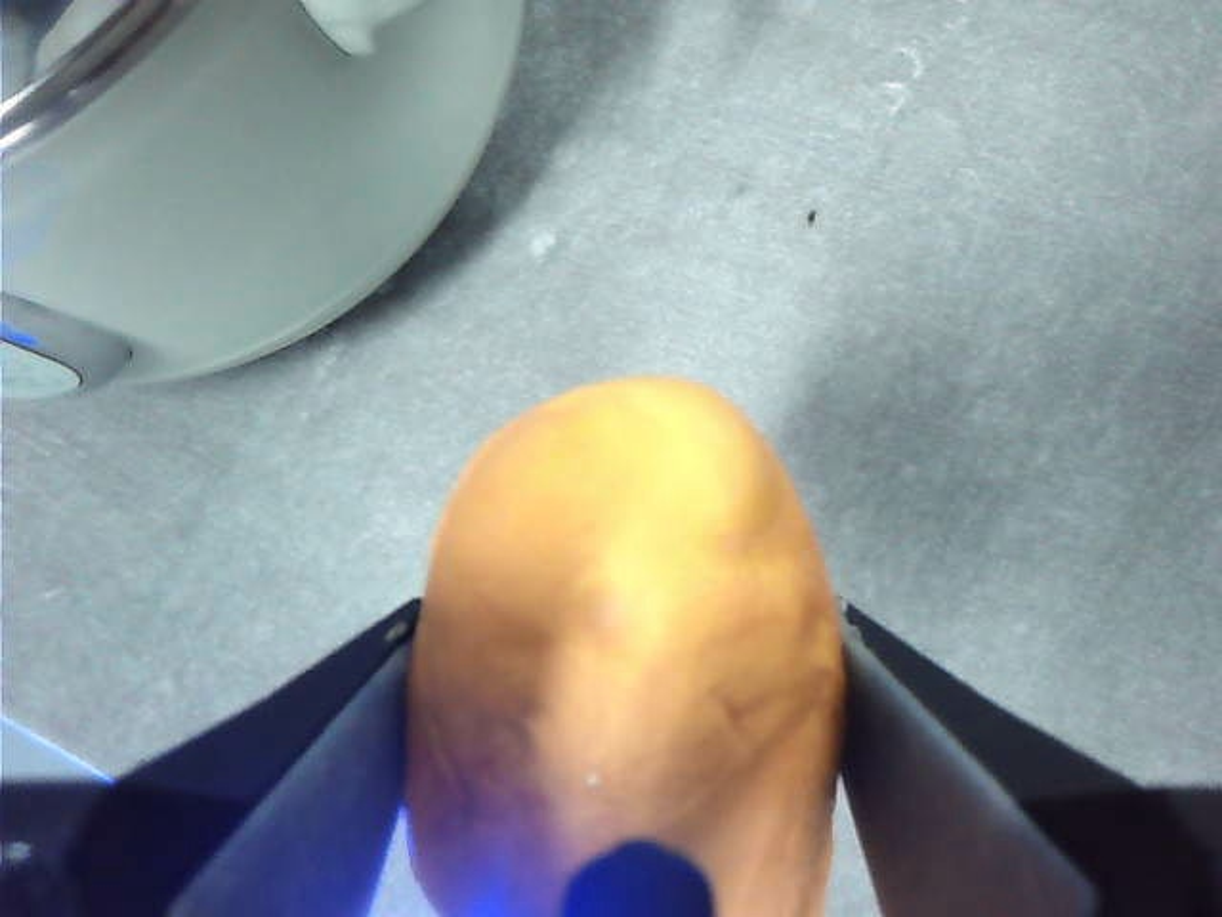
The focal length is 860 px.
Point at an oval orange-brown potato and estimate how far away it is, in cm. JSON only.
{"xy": [621, 631], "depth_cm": 8.9}
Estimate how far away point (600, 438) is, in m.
0.105
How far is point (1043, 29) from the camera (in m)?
0.269
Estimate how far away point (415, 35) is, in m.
0.206
